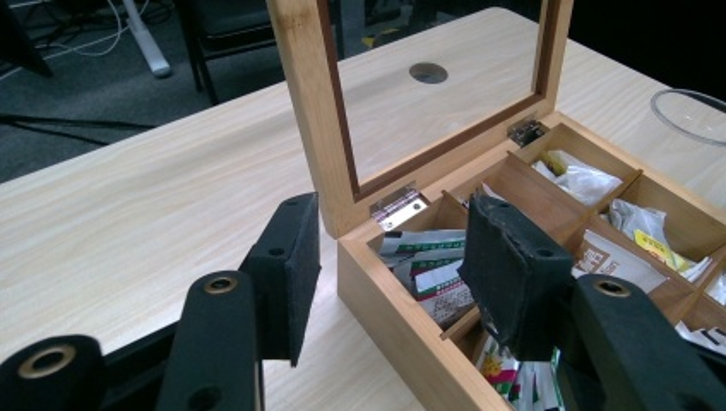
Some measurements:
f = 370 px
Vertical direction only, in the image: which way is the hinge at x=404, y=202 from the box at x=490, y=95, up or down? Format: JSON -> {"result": "down"}
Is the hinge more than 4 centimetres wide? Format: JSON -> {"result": false}
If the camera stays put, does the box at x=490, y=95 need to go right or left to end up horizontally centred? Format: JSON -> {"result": "left"}
